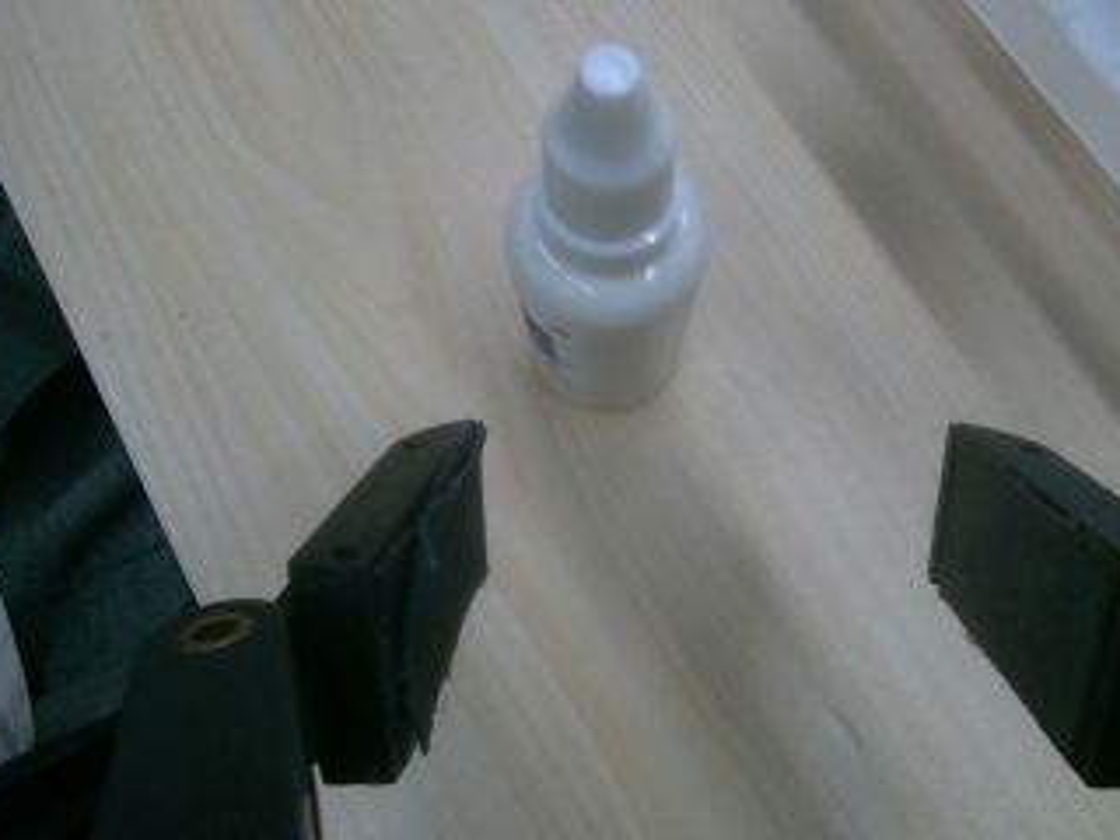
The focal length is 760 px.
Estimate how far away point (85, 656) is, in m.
0.220
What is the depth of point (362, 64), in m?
0.171
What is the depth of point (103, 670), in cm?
21.7
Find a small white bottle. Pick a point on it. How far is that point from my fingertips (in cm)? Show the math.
Where the fingertips would meet: at (699, 464), depth ≈ 11.2 cm
Small white bottle: at (607, 222), depth ≈ 9.5 cm
Forward = object depth - fingertip depth = 9.5 - 11.2 = -1.7 cm
Right of the fingertips ≈ -1.3 cm
Down from the fingertips ≈ -3.1 cm
Distance = √(forward² + right² + down²) = √((-1.7)² + (-1.3)² + (-3.1)²) = 3.8 cm
